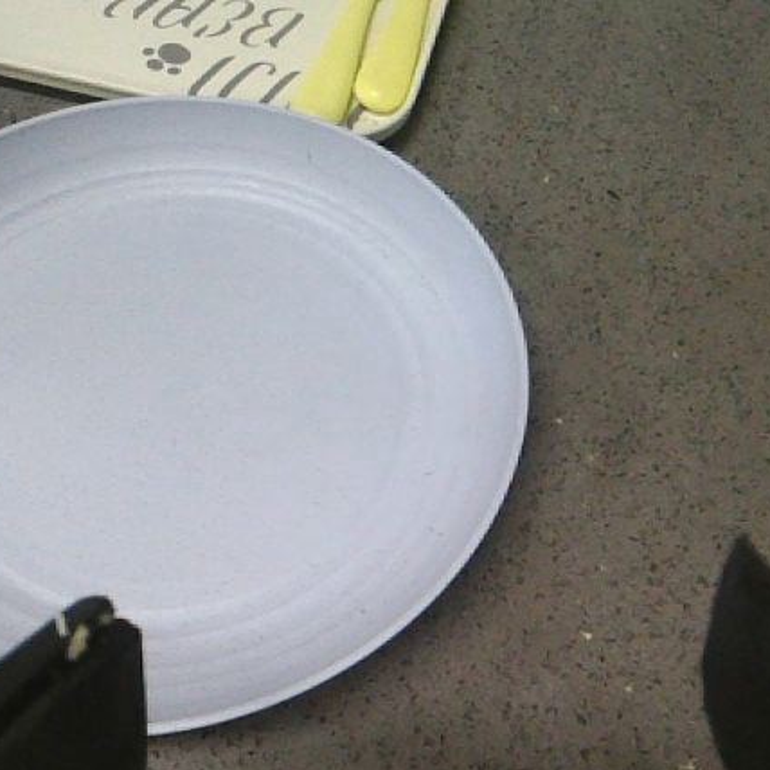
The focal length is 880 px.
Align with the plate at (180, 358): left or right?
Left
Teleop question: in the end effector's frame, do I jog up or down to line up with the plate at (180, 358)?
Down
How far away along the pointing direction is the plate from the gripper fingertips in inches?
About 7.7 in
